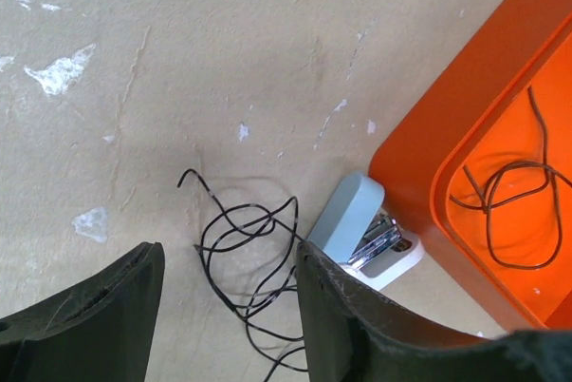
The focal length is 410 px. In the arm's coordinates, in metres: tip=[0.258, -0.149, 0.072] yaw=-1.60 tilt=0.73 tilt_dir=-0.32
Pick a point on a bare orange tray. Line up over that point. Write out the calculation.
Bare orange tray: pixel (558, 44)
Spot straight below the gripper: (203, 214)
Offset right in the image ≈ 0.146 m
Offset up in the image ≈ 0.080 m
Image right, in the arm's axes = (cos(yaw), sin(yaw)) = (cos(-1.60), sin(-1.60)) = (-0.029, -1.000)
Image up, in the arm's axes = (-sin(yaw), cos(yaw)) = (1.000, -0.029)
Move = offset right · image right + offset up · image up = 0.146 · (-0.029, -1.000) + 0.080 · (1.000, -0.029) = (0.076, -0.148) m
New position = tip + move = (0.258, -0.149) + (0.076, -0.148) = (0.334, -0.297) m
Length of the move = √(0.076² + (-0.148)²) = 0.166 m
Lined up before the move (within 0.02 m)? 0.166 ≥ 0.02, so no
